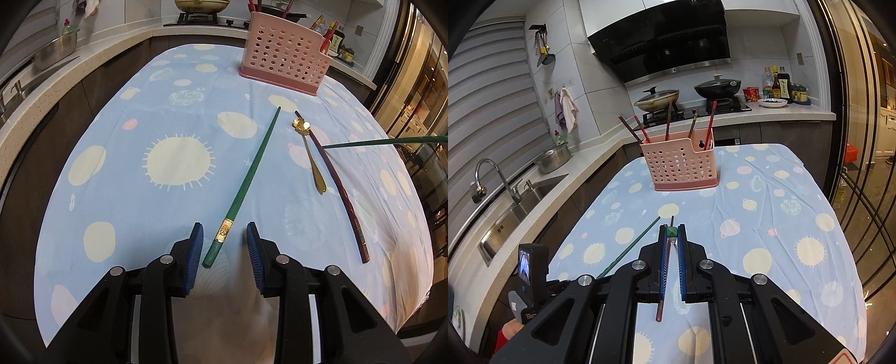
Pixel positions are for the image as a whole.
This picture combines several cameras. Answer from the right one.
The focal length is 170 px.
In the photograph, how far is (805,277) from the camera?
0.624ft

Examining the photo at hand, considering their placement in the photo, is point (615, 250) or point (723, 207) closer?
point (615, 250)

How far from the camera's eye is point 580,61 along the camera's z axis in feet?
2.517

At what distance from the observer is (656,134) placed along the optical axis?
93.5cm

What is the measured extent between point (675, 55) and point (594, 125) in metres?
0.785

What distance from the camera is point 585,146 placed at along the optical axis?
1.071 metres

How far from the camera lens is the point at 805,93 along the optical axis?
31.02 inches

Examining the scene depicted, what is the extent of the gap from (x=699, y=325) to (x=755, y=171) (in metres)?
0.425

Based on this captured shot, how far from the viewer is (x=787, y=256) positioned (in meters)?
0.236

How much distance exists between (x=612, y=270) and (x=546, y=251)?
157mm

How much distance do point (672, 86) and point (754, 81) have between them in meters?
0.685

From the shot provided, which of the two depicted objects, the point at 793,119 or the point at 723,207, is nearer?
the point at 723,207

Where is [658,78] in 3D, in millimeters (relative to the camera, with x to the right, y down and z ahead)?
(-125, -917, 1252)

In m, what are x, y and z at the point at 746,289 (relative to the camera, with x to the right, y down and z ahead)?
(0.034, 0.047, 0.065)

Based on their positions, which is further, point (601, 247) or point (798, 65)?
point (798, 65)

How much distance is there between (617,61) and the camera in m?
1.018

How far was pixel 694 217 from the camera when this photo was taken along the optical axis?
38.4cm
